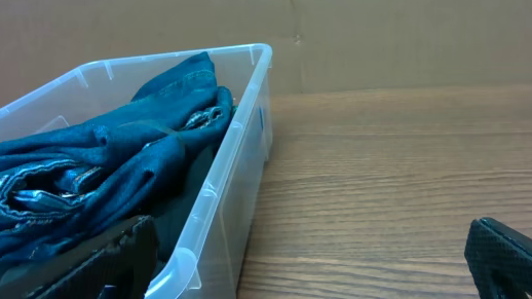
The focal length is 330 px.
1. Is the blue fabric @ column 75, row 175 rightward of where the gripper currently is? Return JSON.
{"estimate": false}
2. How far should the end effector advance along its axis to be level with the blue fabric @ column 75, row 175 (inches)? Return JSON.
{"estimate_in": 4.4}
